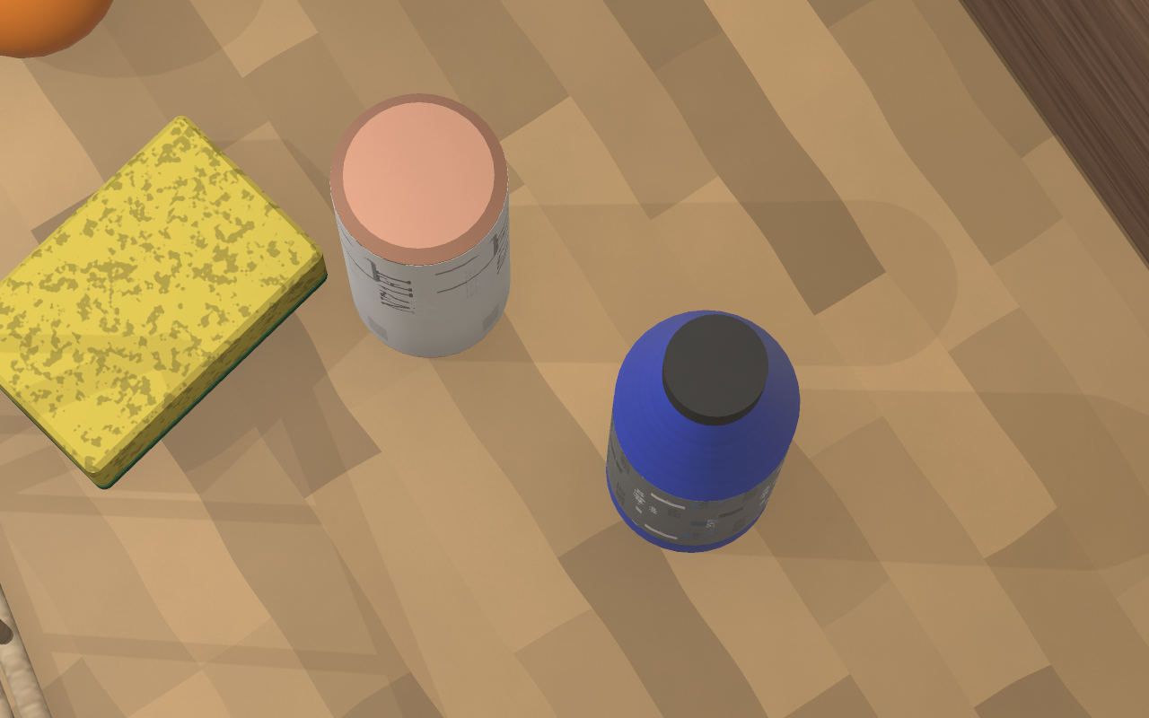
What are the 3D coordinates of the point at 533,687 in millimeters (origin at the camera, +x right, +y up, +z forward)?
(-13, -107, 1110)

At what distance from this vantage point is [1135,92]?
116.6 cm

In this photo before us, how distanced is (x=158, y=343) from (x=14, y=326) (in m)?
0.047

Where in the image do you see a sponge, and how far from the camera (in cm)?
[148, 300], 110.3 cm

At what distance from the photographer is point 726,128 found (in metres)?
1.152

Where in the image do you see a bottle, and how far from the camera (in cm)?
[699,429], 98.8 cm

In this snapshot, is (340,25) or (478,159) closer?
(478,159)

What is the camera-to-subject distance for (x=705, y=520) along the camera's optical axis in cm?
105.9

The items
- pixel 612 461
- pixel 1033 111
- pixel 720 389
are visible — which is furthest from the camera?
pixel 1033 111

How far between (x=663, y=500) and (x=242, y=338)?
0.159 metres

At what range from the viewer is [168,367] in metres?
1.098

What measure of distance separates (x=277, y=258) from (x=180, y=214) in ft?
0.115

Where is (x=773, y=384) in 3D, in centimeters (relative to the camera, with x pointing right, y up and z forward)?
(5.8, -0.8, 99.9)

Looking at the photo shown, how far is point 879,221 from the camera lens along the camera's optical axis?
3.760 feet

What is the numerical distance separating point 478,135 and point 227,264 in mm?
132

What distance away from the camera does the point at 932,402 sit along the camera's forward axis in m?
1.133

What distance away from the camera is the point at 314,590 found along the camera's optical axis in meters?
1.116

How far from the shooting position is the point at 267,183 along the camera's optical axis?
1.146m

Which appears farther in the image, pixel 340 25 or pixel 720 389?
pixel 340 25
